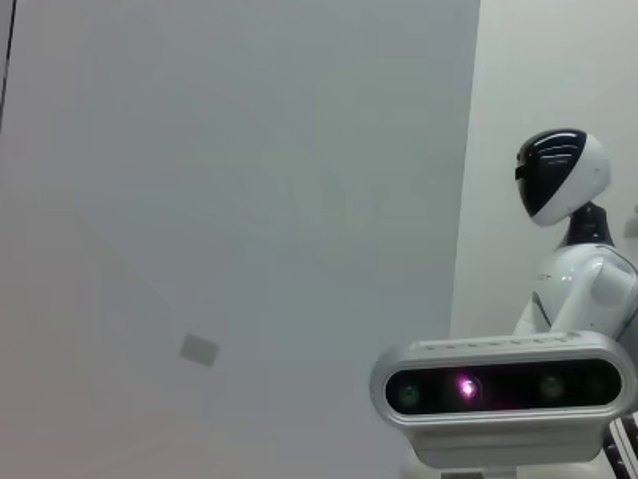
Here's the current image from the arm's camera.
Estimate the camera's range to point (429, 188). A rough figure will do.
0.79 metres or so.
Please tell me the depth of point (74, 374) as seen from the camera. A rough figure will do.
Close to 0.81 metres.
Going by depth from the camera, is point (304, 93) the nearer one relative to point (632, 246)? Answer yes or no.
Yes
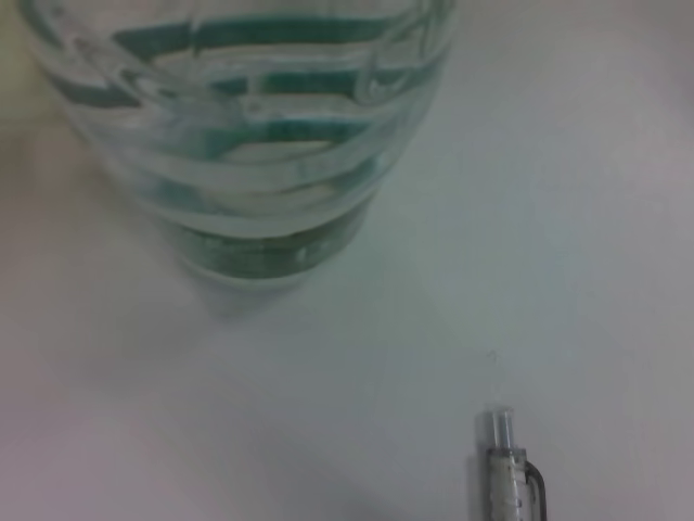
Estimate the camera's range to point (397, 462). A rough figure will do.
0.19 metres or so.
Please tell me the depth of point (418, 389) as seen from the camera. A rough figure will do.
Close to 0.19 metres.
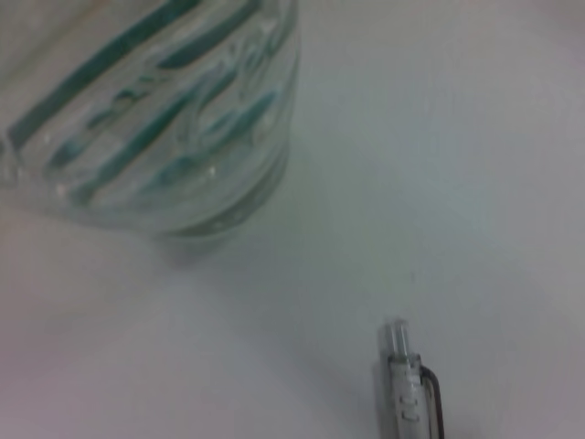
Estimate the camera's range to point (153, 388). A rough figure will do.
0.19 metres or so.
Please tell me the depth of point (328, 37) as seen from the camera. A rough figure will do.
Close to 0.19 metres.
